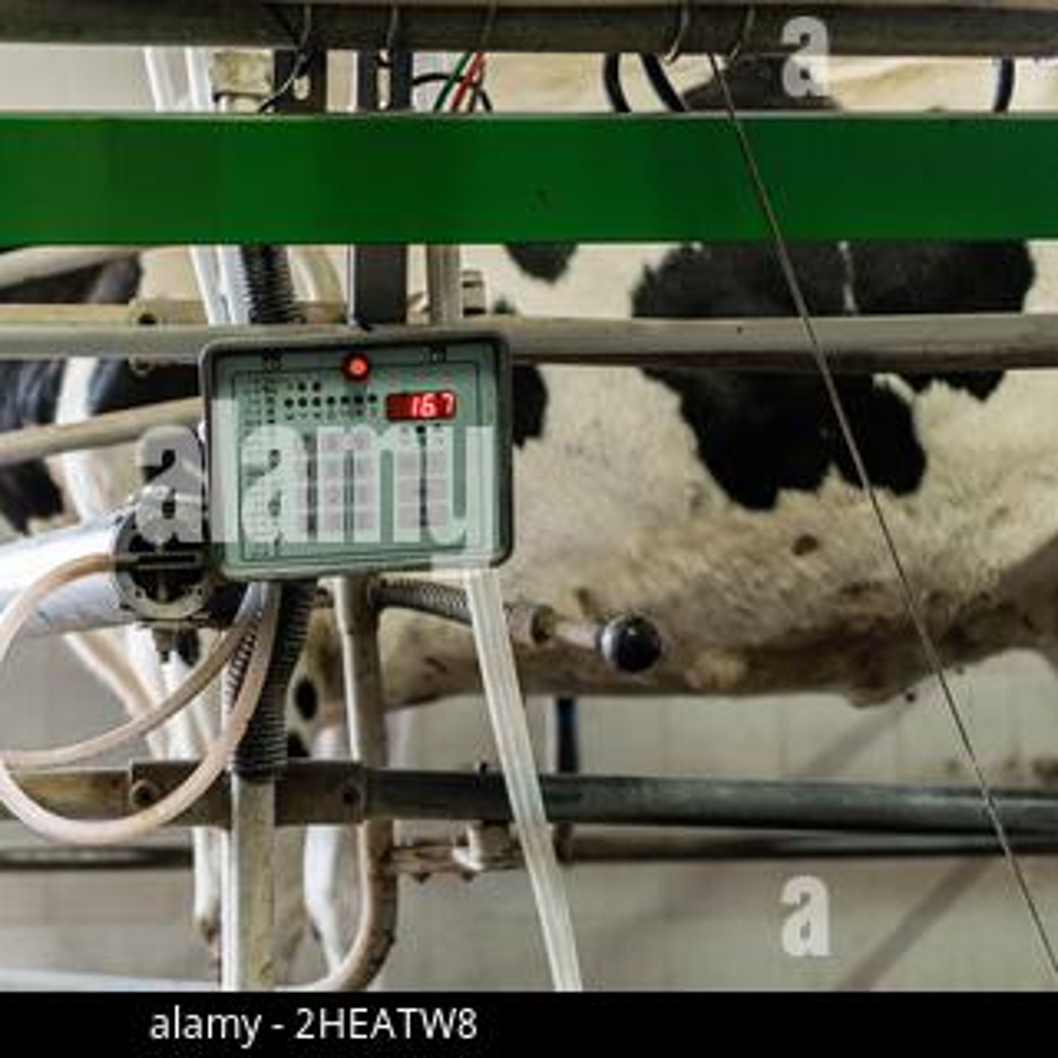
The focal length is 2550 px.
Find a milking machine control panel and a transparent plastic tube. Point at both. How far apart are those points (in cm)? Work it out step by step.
Milking machine control panel: pixel (358, 454), depth: about 175.8 cm
Transparent plastic tube: pixel (524, 775), depth: about 196.7 cm
Difference in the image plane: about 27.4 cm
Depth difference = 196.7 - 175.8 = 20.9 cm
Distance = sqrt(difference in the image plane^2 + depth difference^2) = sqrt(27.4^2 + 20.9^2) = 34.5 cm
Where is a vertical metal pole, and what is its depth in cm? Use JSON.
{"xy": [246, 785], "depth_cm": 194.1}
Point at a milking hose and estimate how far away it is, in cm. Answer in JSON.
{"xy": [94, 745], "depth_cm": 183.0}
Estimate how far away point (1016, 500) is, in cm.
293.7
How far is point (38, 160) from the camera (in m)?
1.712
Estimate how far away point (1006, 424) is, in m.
2.926
